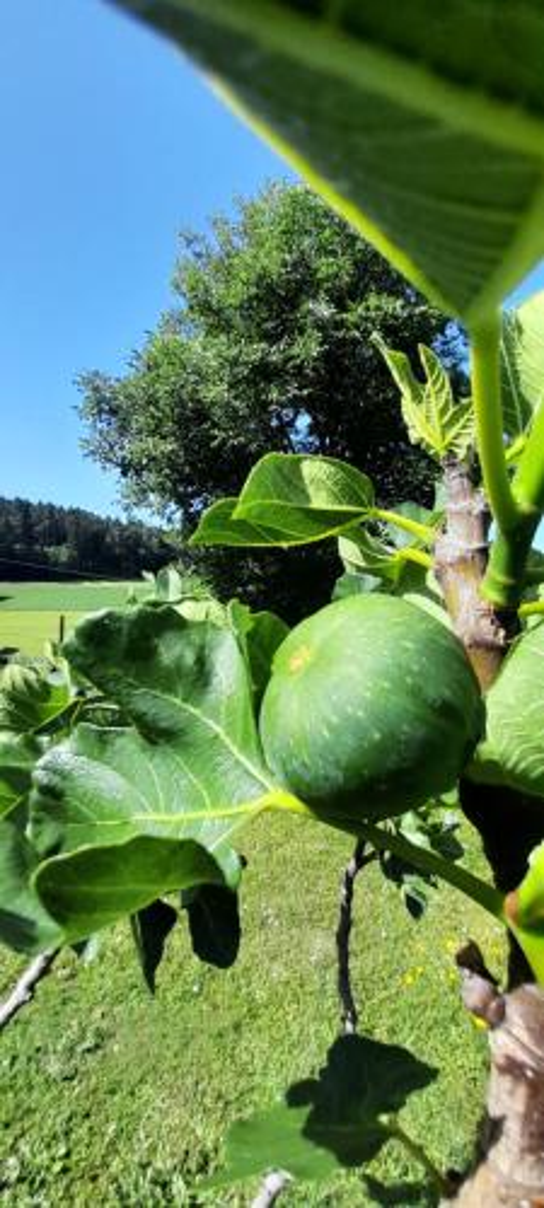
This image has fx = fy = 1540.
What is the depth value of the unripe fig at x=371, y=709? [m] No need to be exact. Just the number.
0.32
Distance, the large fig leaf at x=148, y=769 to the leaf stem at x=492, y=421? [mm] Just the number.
137
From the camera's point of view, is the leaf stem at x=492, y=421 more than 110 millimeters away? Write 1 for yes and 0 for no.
1
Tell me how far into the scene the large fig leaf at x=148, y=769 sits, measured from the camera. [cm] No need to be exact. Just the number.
37
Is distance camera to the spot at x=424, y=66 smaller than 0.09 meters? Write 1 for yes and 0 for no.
0
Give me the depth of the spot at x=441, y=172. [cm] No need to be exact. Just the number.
18
